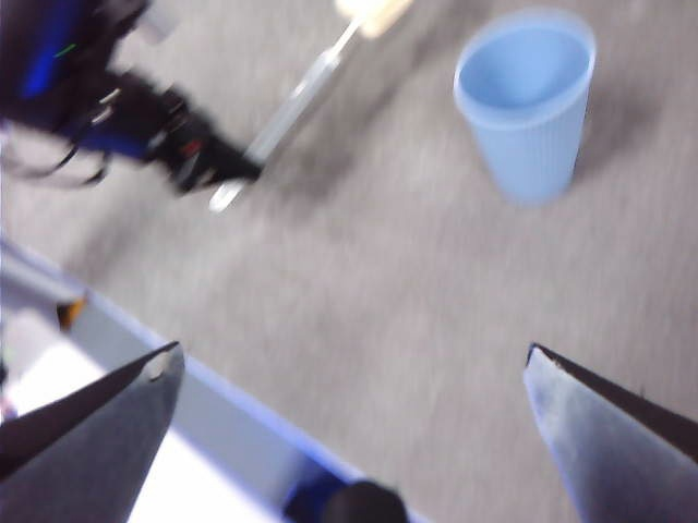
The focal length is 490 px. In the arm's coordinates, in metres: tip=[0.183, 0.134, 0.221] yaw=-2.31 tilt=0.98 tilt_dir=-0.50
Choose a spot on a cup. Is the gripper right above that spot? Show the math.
Cup: pixel (525, 71)
Going straight down, the gripper lands at: (469, 480)
Gap right in the image ≈ 0.080 m
Gap up in the image ≈ 0.239 m
Image right, in the arm's axes = (cos(yaw), sin(yaw)) = (cos(-2.31), sin(-2.31)) = (-0.674, -0.739)
Image up, in the arm's axes = (-sin(yaw), cos(yaw)) = (0.739, -0.674)
Move = gap right · image right + gap up · image up = 0.080 · (-0.674, -0.739) + 0.239 · (0.739, -0.674) = (0.123, -0.220) m
Target = tip + move = (0.183, 0.134) + (0.123, -0.220) = (0.306, -0.086) m
Length of the move = √(0.123² + (-0.220)²) = 0.252 m
Lined up (within 0.02 m)? 0.252 ≥ 0.02, so no
